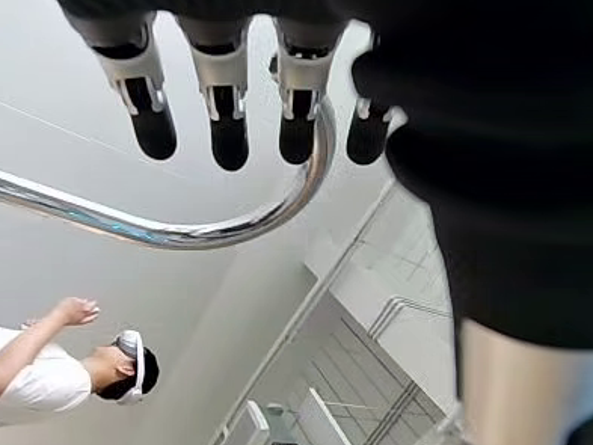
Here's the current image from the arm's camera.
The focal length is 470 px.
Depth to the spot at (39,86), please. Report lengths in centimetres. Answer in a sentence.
The spot at (39,86) has a depth from the camera of 158.9 centimetres.

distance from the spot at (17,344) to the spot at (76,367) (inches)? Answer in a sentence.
As the crow flies, the spot at (17,344) to the spot at (76,367) is 7.4 inches.

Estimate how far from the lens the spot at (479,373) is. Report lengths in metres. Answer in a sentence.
Looking through the camera, the spot at (479,373) is about 0.078 metres away.

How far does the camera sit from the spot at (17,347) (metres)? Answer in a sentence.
The spot at (17,347) has a depth from the camera of 1.202 metres.

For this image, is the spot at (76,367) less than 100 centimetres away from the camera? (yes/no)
no

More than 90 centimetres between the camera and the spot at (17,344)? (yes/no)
yes

